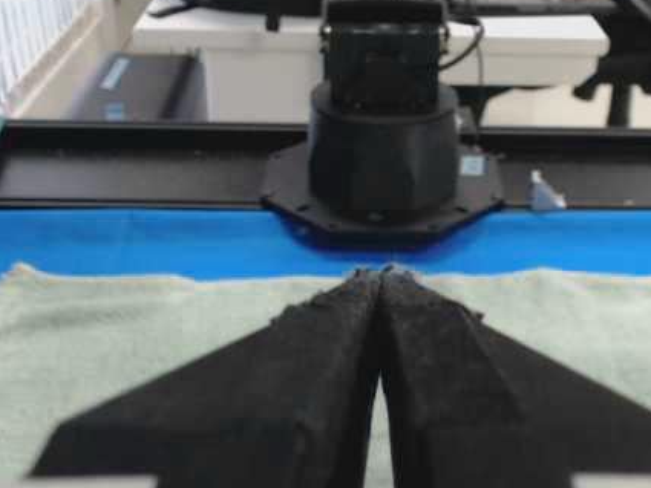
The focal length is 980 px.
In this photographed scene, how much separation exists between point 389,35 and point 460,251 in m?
0.17

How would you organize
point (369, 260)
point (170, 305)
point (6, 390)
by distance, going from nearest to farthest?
point (6, 390) → point (170, 305) → point (369, 260)

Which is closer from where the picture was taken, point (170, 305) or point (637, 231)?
point (170, 305)

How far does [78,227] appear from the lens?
776 mm

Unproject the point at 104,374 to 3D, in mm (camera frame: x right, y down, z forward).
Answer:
(-29, 17, 129)

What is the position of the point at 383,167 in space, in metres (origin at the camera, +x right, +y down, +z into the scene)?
(0.044, -0.058, 0.745)

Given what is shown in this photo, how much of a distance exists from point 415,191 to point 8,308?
1.014 ft

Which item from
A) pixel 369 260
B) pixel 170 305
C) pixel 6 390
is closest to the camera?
pixel 6 390

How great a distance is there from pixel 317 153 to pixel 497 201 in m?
0.15

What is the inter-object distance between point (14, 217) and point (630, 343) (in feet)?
2.34

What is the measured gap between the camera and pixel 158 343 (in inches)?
5.92

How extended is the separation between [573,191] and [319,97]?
0.784 ft

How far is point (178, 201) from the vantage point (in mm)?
818

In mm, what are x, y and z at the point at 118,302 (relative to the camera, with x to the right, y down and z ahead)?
(-143, 40, 680)

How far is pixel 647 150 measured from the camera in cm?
90.6

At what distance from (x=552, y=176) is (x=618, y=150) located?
0.283 feet

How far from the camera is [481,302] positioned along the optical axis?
2.220ft

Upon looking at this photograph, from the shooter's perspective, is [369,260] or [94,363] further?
[369,260]

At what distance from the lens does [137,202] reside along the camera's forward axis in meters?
0.82

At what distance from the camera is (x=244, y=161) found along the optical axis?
2.931 feet

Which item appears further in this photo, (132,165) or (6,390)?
(132,165)

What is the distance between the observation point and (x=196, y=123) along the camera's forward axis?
0.93 metres

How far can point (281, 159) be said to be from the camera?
84.5 centimetres
